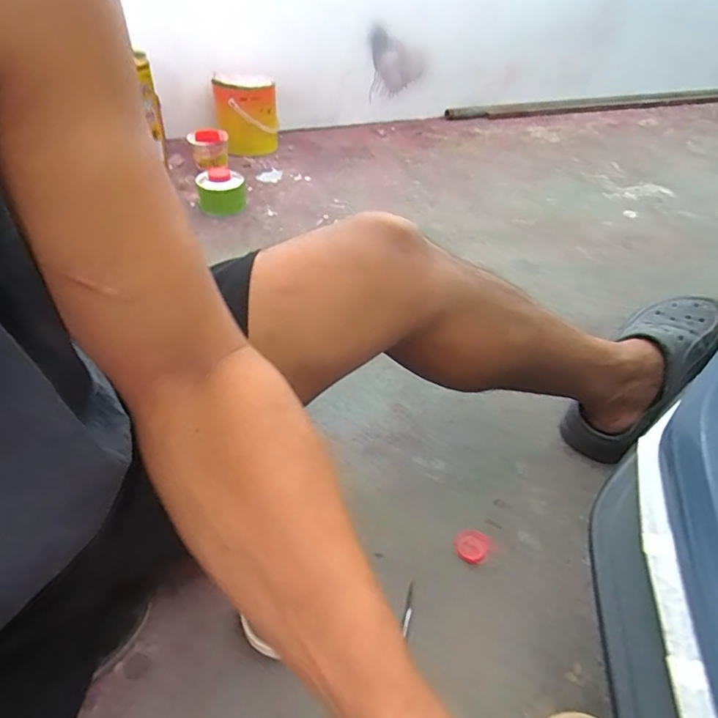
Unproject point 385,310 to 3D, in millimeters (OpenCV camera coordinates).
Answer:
(24, -43, 467)

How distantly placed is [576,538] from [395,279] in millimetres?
356

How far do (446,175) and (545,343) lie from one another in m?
0.833

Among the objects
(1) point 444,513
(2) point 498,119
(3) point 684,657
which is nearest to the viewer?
(3) point 684,657

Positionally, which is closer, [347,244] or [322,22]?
[347,244]

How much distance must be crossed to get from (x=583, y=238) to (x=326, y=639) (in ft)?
3.359

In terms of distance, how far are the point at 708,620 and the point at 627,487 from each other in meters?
0.107

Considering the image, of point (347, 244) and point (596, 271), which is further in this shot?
point (596, 271)

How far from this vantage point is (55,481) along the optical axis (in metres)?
0.271

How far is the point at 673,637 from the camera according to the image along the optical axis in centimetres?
30.8

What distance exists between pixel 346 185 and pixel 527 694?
1072 millimetres

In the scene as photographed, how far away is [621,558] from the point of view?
353mm

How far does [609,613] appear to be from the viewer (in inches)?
13.08

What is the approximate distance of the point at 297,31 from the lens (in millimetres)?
1359

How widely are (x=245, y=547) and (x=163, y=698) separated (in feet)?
0.926

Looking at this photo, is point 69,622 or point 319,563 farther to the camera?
point 69,622

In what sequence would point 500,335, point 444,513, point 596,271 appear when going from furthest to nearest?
point 596,271 > point 444,513 > point 500,335

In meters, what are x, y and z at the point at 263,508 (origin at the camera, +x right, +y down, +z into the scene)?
(-0.048, 0.075, 0.262)

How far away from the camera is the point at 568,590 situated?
531mm

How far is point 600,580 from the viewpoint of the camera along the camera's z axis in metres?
0.348

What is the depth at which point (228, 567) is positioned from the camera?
0.273m

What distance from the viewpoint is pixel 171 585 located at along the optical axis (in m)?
0.508

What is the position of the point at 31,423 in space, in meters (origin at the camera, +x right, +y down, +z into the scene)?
(-0.153, 0.030, 0.246)
